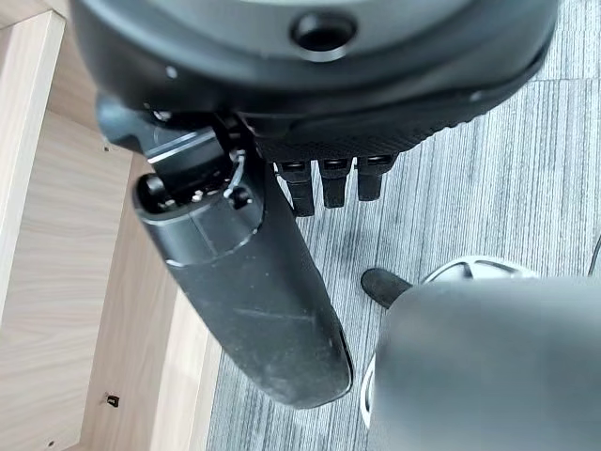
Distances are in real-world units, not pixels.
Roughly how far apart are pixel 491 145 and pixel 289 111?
641 mm

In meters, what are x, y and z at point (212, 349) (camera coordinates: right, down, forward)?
(-0.198, 0.263, 0.646)

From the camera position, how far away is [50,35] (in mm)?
305

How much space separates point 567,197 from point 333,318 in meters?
0.624

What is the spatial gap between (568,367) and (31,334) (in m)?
0.753

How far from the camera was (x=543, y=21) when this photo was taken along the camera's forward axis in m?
0.043

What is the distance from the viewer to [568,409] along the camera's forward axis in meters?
0.085

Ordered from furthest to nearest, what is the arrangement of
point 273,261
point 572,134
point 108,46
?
point 572,134 > point 273,261 > point 108,46

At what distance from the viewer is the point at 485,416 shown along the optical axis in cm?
9.7

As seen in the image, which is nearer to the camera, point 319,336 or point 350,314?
point 319,336

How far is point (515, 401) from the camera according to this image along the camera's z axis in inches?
3.72

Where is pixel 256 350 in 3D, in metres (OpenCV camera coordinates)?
(-0.012, 0.032, 0.077)

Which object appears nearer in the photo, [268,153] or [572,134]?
[268,153]

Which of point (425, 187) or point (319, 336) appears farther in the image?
point (425, 187)

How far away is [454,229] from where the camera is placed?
0.551m

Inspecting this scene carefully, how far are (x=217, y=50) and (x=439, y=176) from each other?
2.008ft

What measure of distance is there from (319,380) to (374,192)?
3.69 inches

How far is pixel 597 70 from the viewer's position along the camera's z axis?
506 mm

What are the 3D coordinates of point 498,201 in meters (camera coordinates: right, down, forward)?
(0.371, -0.061, 0.535)

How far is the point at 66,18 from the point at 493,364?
0.490m

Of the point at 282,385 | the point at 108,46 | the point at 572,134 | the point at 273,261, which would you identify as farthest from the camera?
the point at 572,134

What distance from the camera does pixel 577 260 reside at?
1.588 ft

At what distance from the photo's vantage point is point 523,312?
11.5 centimetres
